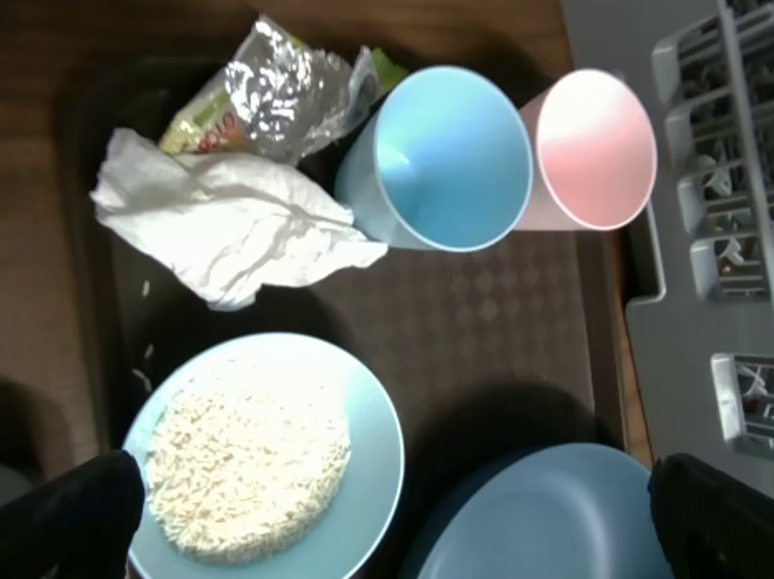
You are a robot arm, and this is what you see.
**What's the spacing between the jaw tips and the paper @ x=233, y=216, in metres?**
0.172

